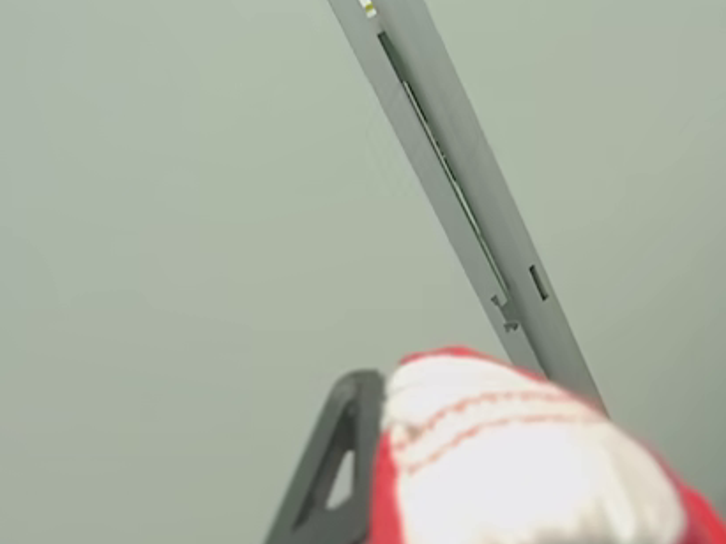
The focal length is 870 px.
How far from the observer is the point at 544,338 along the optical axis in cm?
80.6

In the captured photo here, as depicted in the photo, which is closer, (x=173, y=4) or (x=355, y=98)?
(x=173, y=4)

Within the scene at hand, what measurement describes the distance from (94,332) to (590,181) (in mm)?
504

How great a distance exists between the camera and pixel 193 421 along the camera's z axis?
1.994 feet

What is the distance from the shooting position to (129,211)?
594 millimetres

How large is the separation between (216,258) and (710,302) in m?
0.579

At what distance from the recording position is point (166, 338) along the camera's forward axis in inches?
23.67

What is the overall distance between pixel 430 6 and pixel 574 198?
0.225 meters

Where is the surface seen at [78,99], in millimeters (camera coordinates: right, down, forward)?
(-183, -112, 575)

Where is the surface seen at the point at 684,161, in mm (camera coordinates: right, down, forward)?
(344, -117, 921)

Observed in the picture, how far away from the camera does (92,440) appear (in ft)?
1.849

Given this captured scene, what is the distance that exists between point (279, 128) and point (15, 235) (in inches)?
8.56

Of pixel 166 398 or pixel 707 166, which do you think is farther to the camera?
pixel 707 166

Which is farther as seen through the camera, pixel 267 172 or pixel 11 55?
pixel 267 172

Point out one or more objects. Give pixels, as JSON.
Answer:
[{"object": "red shorts", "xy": [525, 502]}]

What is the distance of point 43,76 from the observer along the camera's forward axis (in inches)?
22.14

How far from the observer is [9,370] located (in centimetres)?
53.8

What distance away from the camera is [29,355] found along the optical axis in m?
0.545
